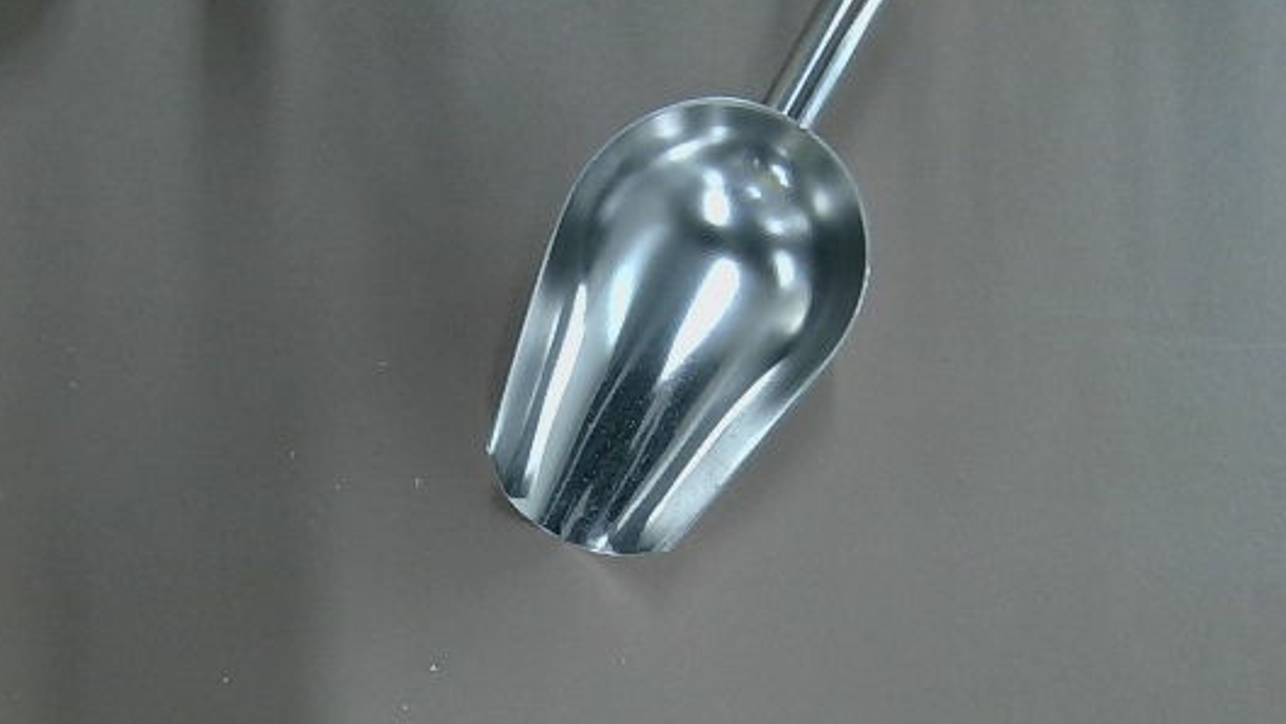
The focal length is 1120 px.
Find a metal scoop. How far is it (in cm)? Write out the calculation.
Position in the image: (698, 287)
Endpoints: (575, 187), (861, 290)
Size in pixels = sqrt((861 - 575)**2 + (290 - 187)**2) = 304 px
Actual size ~ 9.5 cm
Depth = focal length * actual size / size in pixels = 1120 * 9.5 / 304 = 35.0 cm
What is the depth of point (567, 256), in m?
0.36
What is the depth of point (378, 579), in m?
0.39
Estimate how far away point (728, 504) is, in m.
0.39
